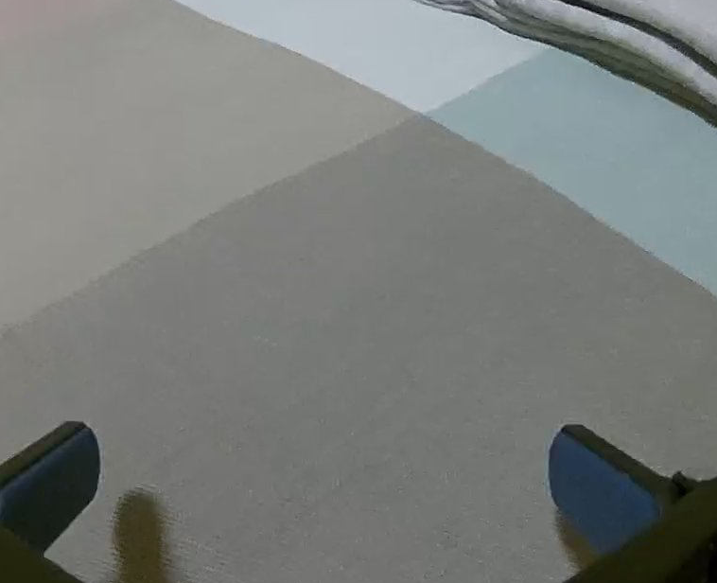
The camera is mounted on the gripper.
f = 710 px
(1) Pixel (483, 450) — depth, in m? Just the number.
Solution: 0.180
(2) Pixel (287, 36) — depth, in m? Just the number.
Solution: 0.358
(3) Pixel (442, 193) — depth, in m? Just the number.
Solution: 0.259
